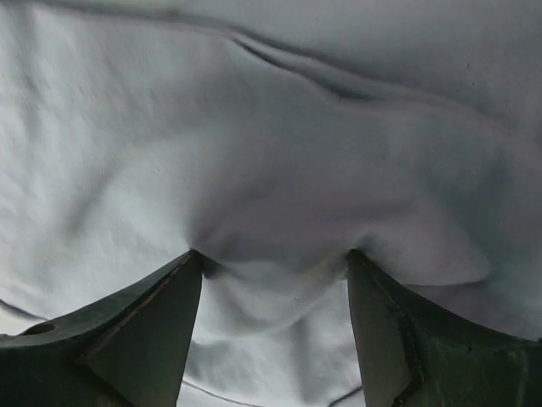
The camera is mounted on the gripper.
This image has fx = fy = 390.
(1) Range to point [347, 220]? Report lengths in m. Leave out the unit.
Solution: 0.129
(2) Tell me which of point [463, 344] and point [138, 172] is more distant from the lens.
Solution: point [138, 172]
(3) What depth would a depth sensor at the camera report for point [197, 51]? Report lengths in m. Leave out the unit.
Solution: 0.109
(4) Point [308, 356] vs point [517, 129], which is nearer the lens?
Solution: point [517, 129]
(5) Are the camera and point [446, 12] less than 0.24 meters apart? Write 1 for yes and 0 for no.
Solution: 1
